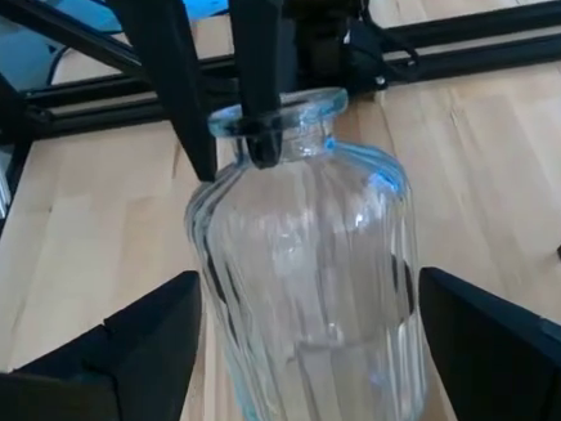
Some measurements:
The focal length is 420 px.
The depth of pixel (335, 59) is 43.5 cm.
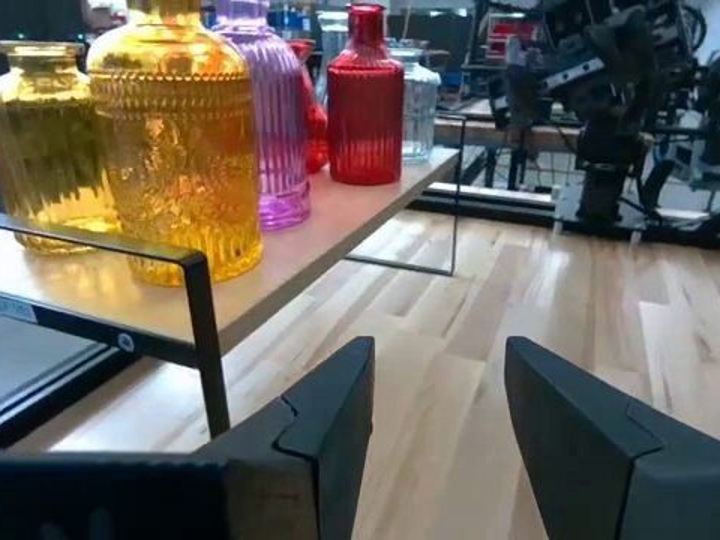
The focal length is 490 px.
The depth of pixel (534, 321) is 46.7 cm.
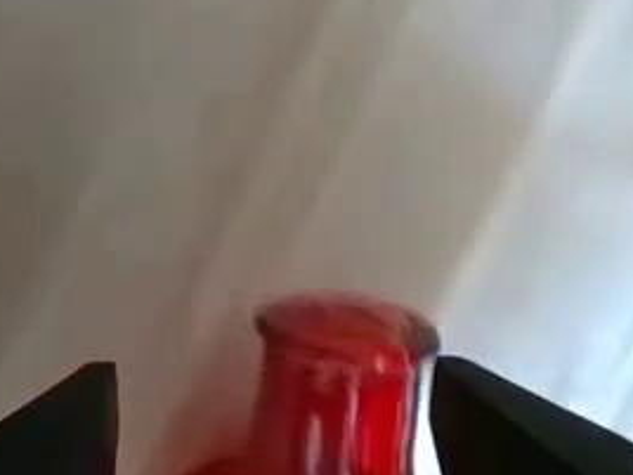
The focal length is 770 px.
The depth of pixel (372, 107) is 15.4 cm.
